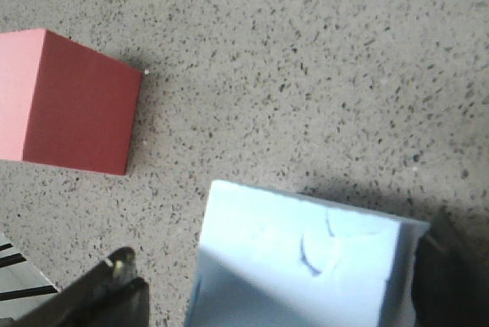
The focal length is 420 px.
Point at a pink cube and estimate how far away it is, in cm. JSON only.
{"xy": [69, 98], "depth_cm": 20.1}
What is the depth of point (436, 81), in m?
0.16
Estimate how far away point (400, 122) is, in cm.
16.7
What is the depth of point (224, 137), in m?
0.21
